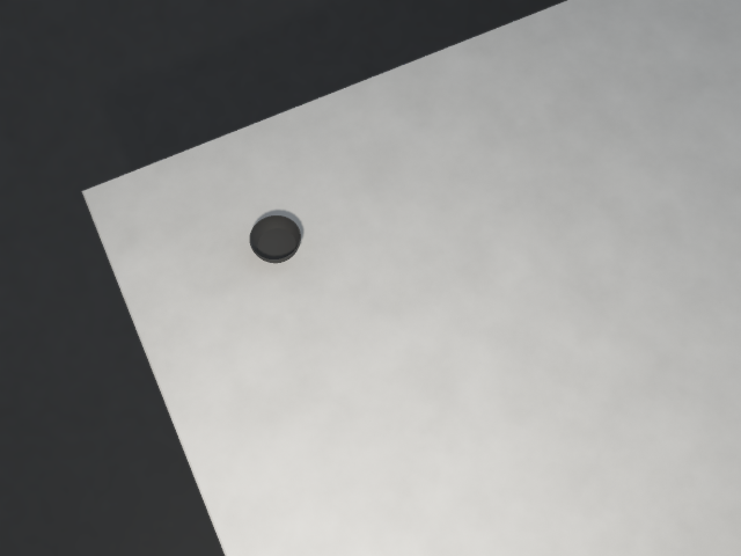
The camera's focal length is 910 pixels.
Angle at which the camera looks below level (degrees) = 64
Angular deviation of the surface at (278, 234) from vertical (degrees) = 88
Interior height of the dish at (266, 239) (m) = 0.017
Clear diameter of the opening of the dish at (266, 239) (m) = 0.053
